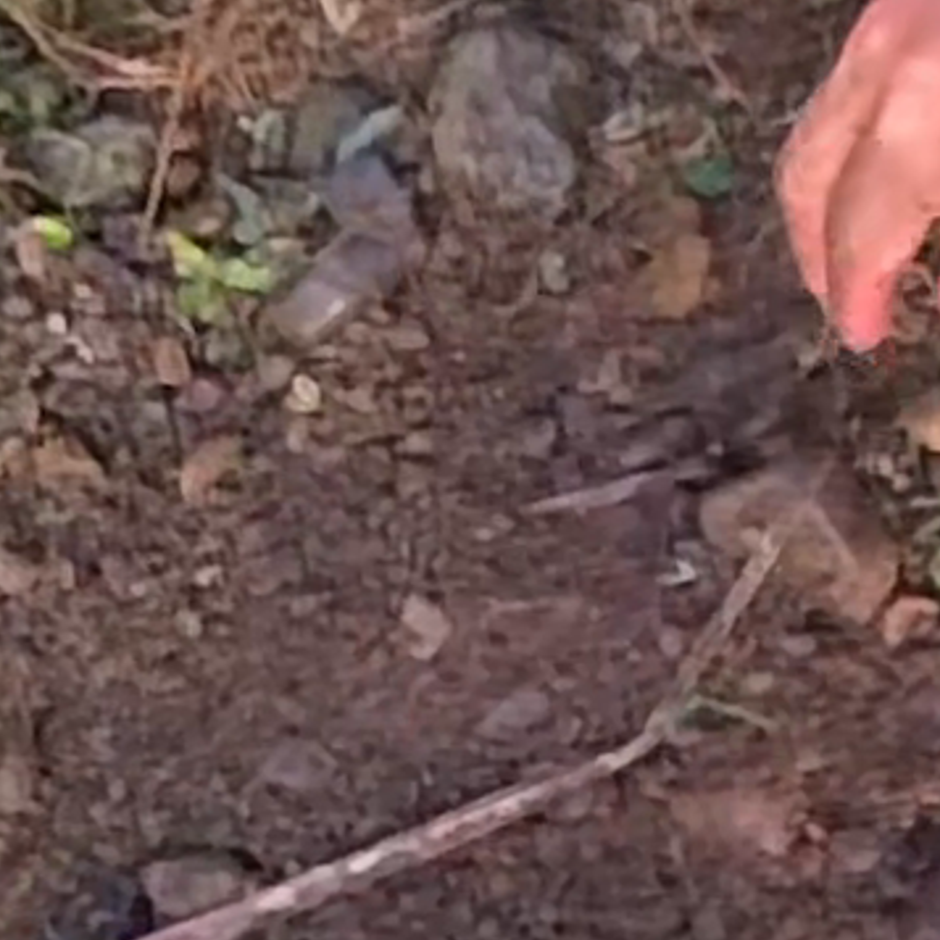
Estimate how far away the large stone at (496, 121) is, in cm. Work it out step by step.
Edge pixels: (506, 24), (506, 214)
Real span ≈ 5.8 cm
Span in pixels = 214 - 24 = 190 px
Focal length ≈ 1780 px
Depth = focal length * real span / span in pixels = 1780 * 5.8 / 190 = 54.3 cm
